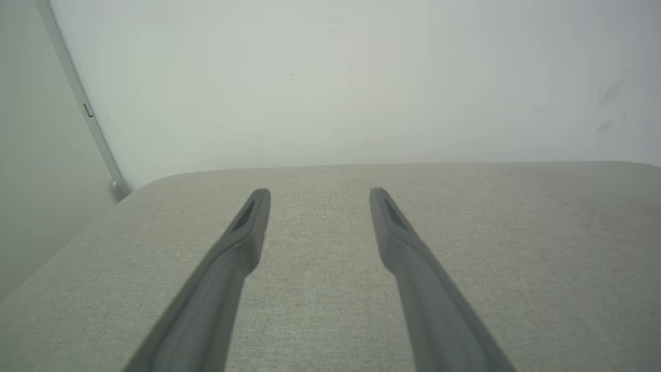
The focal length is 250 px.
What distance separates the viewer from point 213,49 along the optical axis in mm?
611

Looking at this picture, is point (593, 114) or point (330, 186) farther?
point (593, 114)

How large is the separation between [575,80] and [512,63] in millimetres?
183

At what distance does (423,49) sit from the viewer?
1.957 feet

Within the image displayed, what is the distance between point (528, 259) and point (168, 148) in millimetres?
863

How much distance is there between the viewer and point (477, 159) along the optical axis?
28.27 inches

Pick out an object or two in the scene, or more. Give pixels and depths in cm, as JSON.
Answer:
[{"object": "grey vertical strip", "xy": [78, 93], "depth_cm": 64.9}]

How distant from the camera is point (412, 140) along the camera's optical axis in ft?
2.290

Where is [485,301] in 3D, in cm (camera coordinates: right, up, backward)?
(14.2, -11.4, -22.7)

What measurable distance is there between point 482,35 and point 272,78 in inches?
20.04

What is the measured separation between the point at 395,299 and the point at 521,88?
2.209 ft

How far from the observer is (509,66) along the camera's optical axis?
60.6 centimetres

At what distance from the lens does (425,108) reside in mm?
659

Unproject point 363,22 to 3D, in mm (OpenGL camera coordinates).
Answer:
(77, 353, -575)

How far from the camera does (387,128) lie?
685 mm

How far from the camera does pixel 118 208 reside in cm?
41.5

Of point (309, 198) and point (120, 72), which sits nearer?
point (309, 198)
